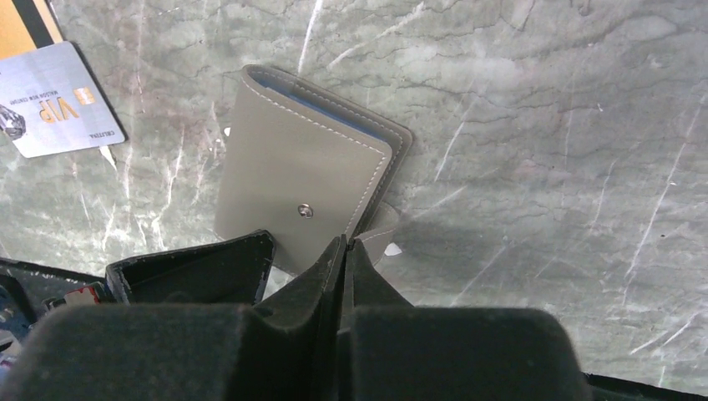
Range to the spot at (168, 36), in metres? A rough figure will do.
0.17 m.

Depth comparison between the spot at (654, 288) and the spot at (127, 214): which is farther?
The spot at (127, 214).

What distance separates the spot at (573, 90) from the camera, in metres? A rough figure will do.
0.14 m.

